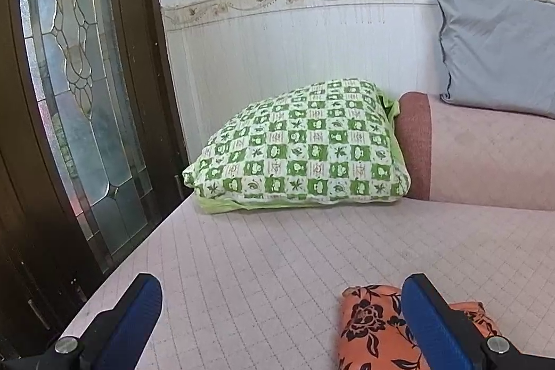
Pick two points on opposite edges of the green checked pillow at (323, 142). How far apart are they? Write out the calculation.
Physical span: about 48.3 cm
Edges: (202, 151), (395, 138)
Span in pixels = sqrt((395 - 202)^2 + (151 - 138)^2) = 193 px
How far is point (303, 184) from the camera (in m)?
0.73
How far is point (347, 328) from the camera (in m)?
0.41
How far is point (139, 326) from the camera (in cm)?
9.2
